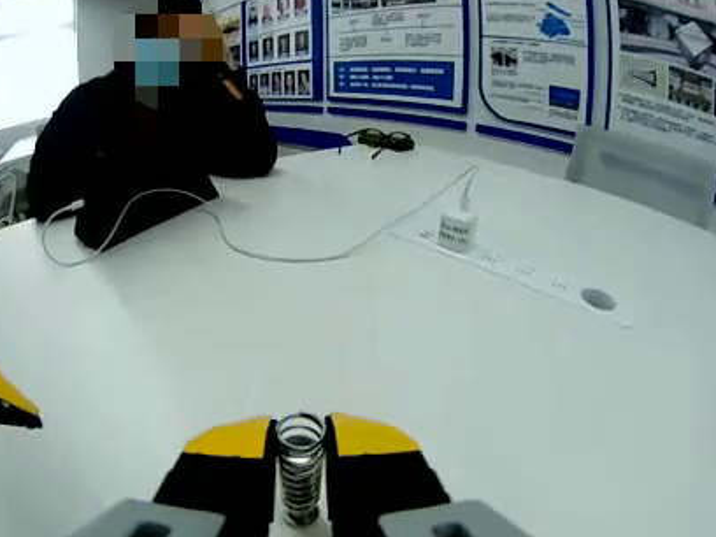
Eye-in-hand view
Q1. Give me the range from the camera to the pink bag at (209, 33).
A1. I can't see the pink bag here.

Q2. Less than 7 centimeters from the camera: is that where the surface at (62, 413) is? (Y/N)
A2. N

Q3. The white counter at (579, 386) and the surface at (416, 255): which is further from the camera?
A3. the surface at (416, 255)

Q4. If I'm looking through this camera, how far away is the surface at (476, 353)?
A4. 24.8 centimeters

